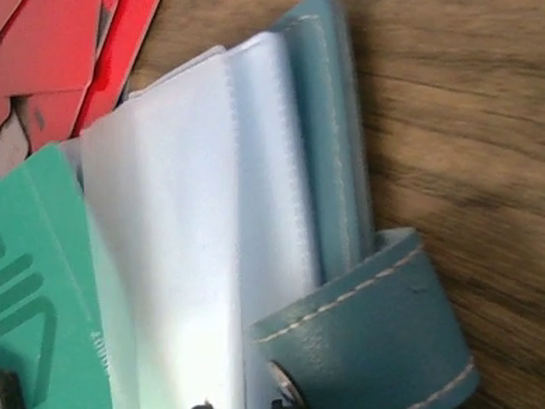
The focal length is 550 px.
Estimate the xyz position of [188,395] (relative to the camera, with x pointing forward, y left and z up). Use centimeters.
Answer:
(10.3, 1.6, -3.7)

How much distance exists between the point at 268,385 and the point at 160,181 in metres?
0.046

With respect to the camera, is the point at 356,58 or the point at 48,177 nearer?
the point at 356,58

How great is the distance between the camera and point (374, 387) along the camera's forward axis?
0.076 metres

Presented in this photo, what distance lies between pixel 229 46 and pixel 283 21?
0.024m

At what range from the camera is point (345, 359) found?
7.8cm

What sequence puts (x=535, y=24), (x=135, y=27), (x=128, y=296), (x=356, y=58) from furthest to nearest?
(x=135, y=27) > (x=128, y=296) > (x=356, y=58) > (x=535, y=24)

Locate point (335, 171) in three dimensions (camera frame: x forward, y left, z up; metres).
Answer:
(0.089, -0.010, 0.005)

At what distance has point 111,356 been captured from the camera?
0.122 metres

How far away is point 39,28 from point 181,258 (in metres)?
0.127

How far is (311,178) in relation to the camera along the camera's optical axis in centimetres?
9.2

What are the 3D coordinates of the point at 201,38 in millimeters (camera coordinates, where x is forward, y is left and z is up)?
(128, 17, 38)

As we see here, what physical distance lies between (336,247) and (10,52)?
180 millimetres

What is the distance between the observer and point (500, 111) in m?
0.078

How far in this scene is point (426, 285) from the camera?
3.11 inches

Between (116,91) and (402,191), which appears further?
(116,91)

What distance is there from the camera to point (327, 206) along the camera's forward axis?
89 millimetres

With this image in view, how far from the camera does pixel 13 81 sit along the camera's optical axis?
20.8 cm

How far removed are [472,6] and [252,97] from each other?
1.43 inches

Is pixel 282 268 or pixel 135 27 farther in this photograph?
pixel 135 27

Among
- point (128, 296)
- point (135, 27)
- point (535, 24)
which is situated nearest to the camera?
point (535, 24)

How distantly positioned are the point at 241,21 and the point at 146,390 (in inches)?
3.19

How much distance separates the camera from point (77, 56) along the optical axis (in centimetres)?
16.6
